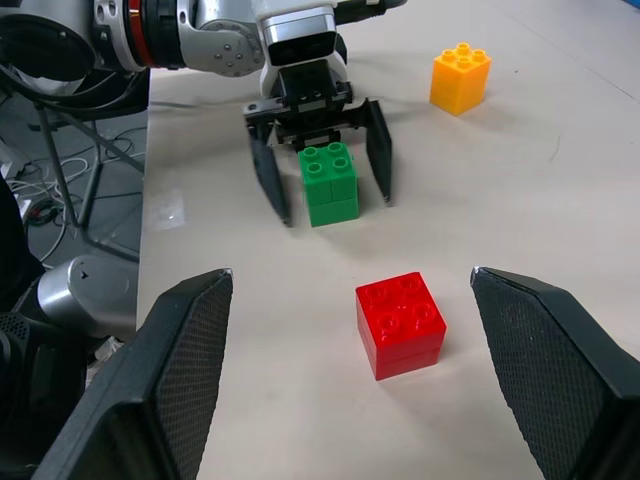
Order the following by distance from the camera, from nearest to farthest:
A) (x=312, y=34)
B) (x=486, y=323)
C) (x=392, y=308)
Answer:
(x=486, y=323)
(x=392, y=308)
(x=312, y=34)

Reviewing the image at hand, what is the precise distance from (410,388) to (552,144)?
20.6 cm

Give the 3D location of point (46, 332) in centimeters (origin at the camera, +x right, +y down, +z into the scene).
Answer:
(-21.5, 7.3, 31.2)

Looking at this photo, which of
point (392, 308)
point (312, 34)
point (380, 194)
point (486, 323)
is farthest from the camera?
point (380, 194)

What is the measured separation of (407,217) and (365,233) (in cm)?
2.9

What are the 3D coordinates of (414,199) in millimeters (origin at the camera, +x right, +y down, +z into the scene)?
(63, -27, 257)

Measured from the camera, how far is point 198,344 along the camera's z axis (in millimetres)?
75

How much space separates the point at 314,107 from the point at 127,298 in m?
0.266

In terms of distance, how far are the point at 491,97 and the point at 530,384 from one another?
0.302m

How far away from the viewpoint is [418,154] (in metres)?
0.285

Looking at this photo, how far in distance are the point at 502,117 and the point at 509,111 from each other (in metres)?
0.011

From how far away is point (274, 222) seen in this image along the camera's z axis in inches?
10.21

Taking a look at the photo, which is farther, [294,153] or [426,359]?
[294,153]

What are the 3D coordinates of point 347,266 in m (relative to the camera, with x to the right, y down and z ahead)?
(0.018, 0.015, 0.232)

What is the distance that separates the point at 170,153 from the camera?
319mm

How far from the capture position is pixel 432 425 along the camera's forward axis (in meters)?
0.170

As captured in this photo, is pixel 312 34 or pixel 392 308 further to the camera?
pixel 312 34

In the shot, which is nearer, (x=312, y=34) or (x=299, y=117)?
(x=312, y=34)

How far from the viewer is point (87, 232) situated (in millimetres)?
1311

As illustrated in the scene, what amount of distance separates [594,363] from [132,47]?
330 millimetres

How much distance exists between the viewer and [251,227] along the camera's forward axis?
0.259 metres

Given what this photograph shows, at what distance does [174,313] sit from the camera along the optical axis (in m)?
0.072

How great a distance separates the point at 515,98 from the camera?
1.041ft
